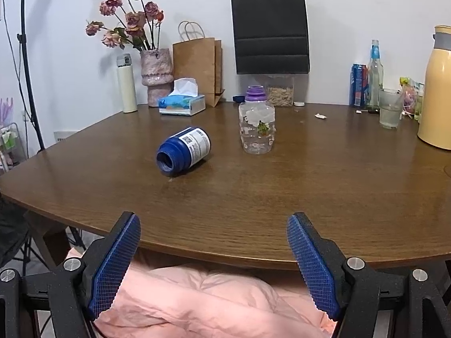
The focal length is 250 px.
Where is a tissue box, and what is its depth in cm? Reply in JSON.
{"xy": [174, 105], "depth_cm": 80.6}
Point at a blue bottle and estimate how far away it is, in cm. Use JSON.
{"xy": [187, 146], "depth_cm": 41.4}
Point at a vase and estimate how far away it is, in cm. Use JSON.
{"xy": [156, 64], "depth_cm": 91.1}
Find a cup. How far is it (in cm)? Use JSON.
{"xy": [392, 100], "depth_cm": 54.7}
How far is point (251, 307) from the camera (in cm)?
22.1
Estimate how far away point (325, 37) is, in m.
0.791
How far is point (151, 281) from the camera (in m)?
0.248
